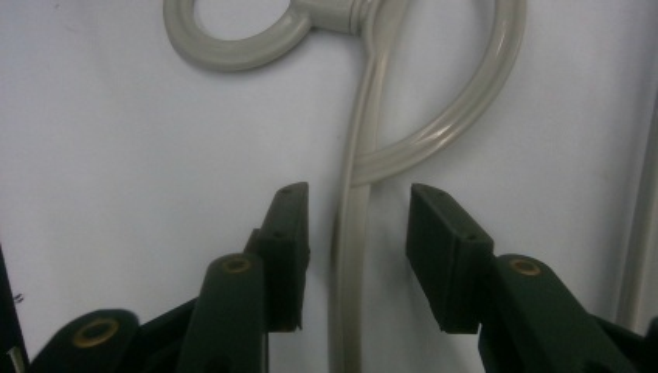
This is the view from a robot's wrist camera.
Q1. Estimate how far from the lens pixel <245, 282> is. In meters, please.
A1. About 0.062m.

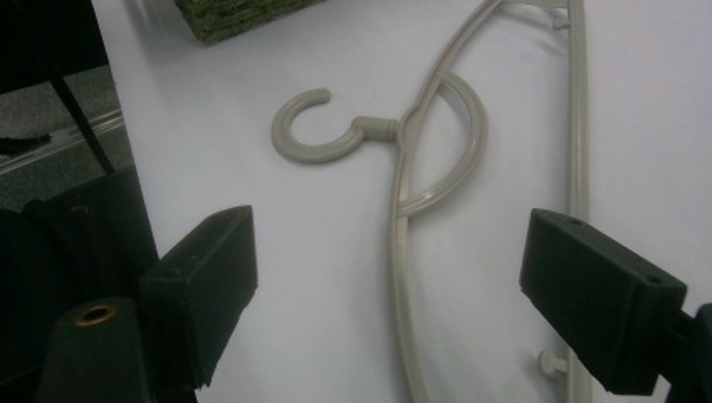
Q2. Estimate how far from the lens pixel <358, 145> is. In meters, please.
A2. About 0.234m.

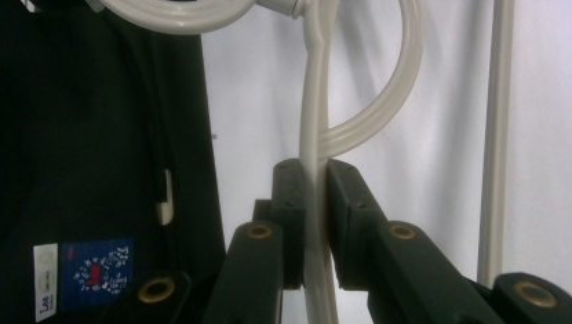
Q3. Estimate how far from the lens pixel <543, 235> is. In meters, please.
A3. About 0.153m.

